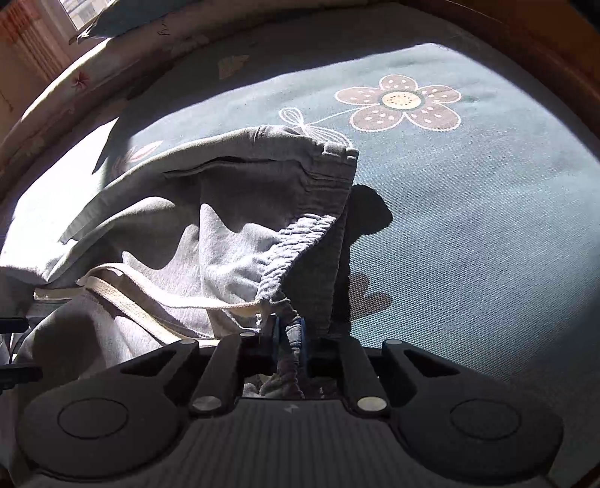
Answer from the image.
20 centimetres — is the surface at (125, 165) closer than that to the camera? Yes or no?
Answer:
No
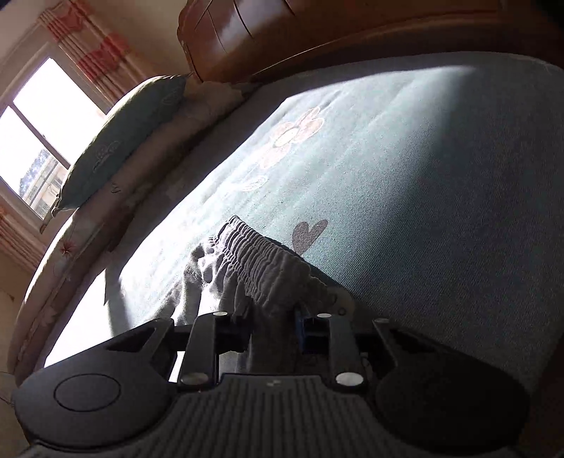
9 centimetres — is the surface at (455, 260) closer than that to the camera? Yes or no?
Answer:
No
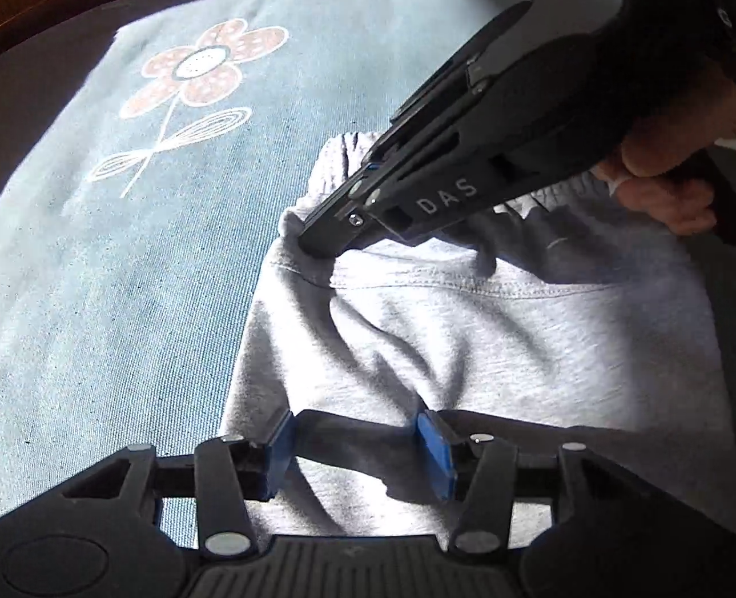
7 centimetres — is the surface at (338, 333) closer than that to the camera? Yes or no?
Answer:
No
